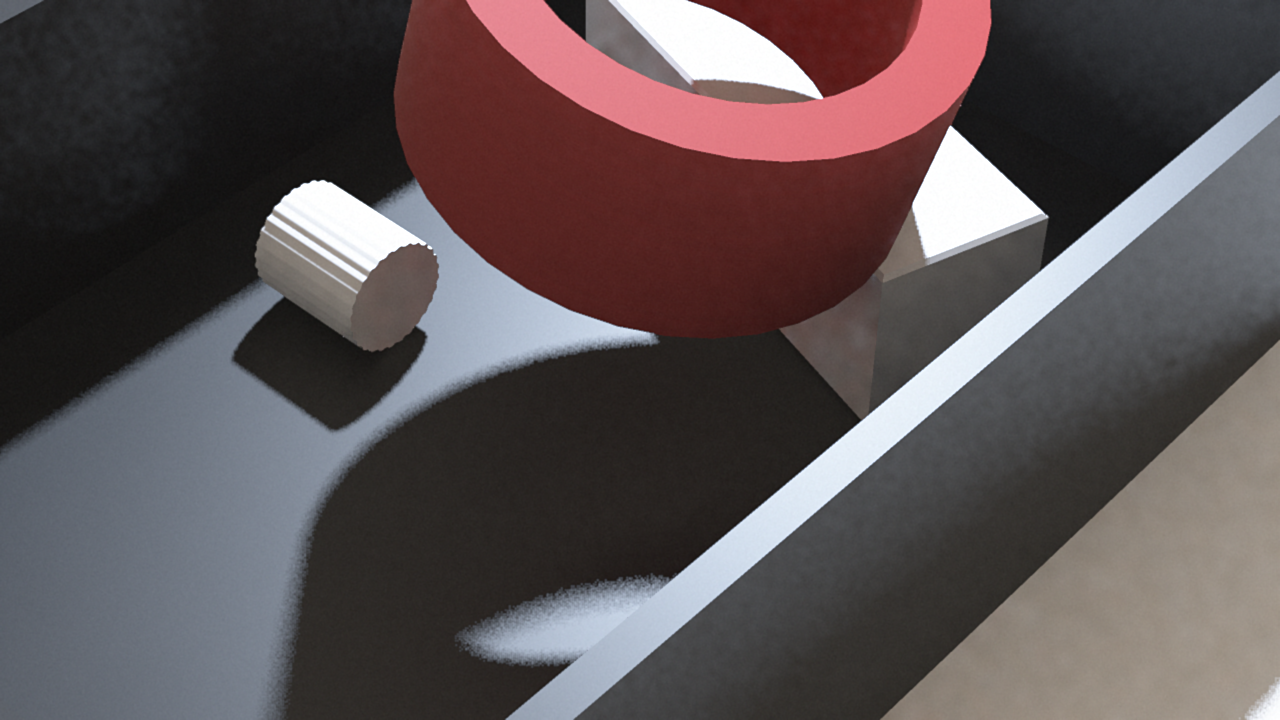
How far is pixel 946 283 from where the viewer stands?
47.5cm

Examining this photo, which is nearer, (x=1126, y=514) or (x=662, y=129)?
(x=662, y=129)

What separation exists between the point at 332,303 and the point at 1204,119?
188mm

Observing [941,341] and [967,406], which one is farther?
[941,341]

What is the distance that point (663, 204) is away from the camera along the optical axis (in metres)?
0.417

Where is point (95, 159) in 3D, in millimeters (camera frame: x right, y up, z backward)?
(-111, 41, -503)

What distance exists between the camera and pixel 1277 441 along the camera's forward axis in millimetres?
495

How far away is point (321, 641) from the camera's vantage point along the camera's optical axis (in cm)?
45.0

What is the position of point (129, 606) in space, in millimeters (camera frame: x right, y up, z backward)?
(-94, -46, -456)

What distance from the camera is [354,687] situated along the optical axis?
0.443 meters

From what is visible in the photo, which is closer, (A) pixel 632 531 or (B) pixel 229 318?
(A) pixel 632 531

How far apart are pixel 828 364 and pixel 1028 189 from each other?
0.261 ft

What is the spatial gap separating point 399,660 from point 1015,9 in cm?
20.7

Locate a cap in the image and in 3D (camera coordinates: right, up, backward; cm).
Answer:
(347,265), at (-5.8, 1.9, -49.2)

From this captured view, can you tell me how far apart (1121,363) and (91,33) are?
0.209 metres

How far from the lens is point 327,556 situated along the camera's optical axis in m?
0.465

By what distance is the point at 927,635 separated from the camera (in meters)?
0.440

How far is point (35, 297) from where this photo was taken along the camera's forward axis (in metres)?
0.509
